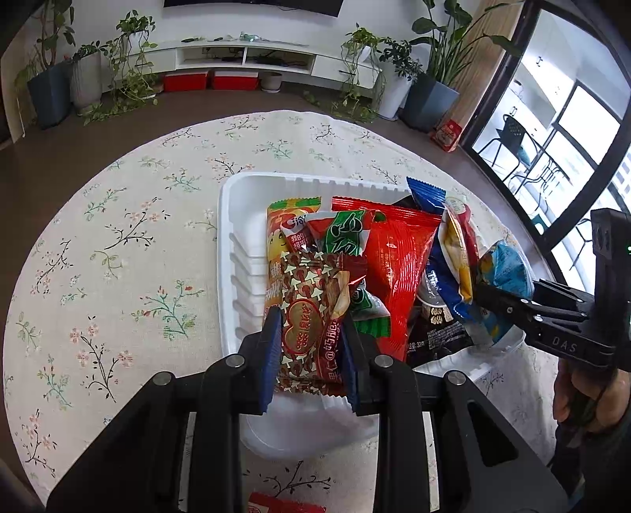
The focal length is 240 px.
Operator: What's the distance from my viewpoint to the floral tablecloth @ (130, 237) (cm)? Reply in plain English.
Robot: Relative to the camera, the floral tablecloth @ (130, 237) sits at a depth of 16.8 centimetres.
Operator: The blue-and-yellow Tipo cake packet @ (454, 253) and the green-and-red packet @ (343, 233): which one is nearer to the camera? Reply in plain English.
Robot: Looking at the blue-and-yellow Tipo cake packet @ (454, 253) and the green-and-red packet @ (343, 233), what sits nearer the lens is the green-and-red packet.
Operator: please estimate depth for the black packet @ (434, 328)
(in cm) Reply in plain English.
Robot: The black packet @ (434, 328) is at a depth of 15.2 centimetres.
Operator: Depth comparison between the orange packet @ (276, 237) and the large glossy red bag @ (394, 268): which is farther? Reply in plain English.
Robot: Measured from the camera, the farther of the orange packet @ (276, 237) and the large glossy red bag @ (394, 268) is the orange packet.
